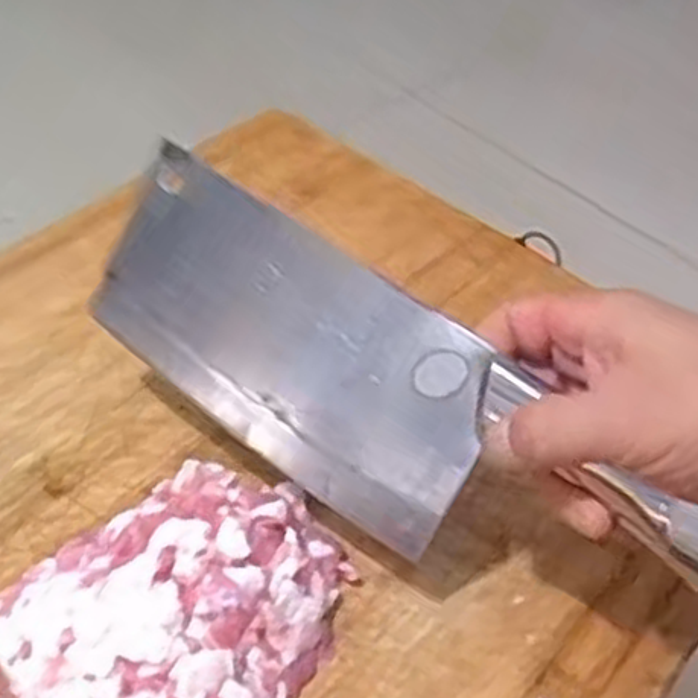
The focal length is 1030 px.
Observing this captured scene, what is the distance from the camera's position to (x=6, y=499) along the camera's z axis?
0.446 metres

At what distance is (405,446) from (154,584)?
0.106m

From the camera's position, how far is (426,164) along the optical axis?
1.571 m

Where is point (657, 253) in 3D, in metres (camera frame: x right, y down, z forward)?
(0.419, -0.130, 1.378)

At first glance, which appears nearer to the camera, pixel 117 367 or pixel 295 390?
pixel 295 390

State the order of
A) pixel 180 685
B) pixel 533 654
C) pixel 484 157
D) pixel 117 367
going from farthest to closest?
pixel 484 157
pixel 117 367
pixel 533 654
pixel 180 685

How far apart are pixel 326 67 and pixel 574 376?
1299 mm

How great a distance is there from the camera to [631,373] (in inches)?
13.43

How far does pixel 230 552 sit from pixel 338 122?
1290 millimetres

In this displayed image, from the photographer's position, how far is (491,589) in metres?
0.432

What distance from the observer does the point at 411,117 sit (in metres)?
1.535

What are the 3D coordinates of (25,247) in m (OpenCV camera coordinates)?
(-0.175, -0.056, 0.563)

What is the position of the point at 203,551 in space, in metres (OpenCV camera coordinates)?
(-0.056, 0.077, 0.401)

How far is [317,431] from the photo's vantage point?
1.358 feet

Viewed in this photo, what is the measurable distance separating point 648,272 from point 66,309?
41.00 inches

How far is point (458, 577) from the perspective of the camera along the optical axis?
1.430ft

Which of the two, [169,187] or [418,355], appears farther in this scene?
[169,187]

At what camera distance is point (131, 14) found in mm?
1719

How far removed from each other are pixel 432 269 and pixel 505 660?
0.229 metres

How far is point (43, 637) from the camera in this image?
1.234 feet

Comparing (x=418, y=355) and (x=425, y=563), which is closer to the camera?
(x=418, y=355)

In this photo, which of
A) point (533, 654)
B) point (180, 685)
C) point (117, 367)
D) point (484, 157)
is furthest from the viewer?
point (484, 157)

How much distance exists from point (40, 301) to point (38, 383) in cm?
5.5
